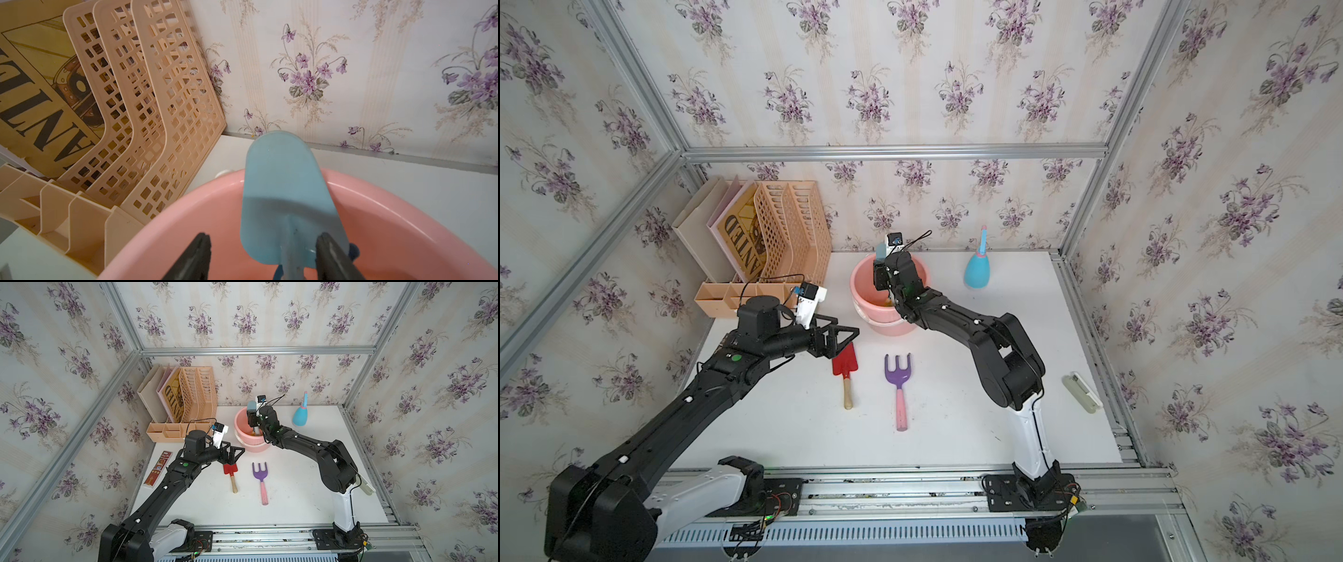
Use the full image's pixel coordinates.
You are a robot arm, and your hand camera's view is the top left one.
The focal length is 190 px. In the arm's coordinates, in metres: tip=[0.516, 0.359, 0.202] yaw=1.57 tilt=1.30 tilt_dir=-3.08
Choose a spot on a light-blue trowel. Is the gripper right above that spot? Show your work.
Light-blue trowel: pixel (282, 199)
Spot straight below the gripper: (277, 278)
Error right in the picture ~ 0.011 m
Error up in the picture ~ 0.033 m
Picture right, in the arm's axes = (cos(yaw), sin(yaw)) = (cos(1.57), sin(1.57)) = (0.001, 1.000)
Picture up, in the arm's axes = (-sin(yaw), cos(yaw)) = (-1.000, 0.001)
Move = error right * picture right + error up * picture up = 0.011 * (0.001, 1.000) + 0.033 * (-1.000, 0.001) = (-0.033, 0.011) m
Target = tip + move = (0.516, 0.359) + (-0.033, 0.011) = (0.483, 0.370) m
Distance to move = sqrt((-0.033)**2 + 0.011**2) = 0.035 m
Lined up (within 0.02 m)? 0.035 >= 0.02, so no
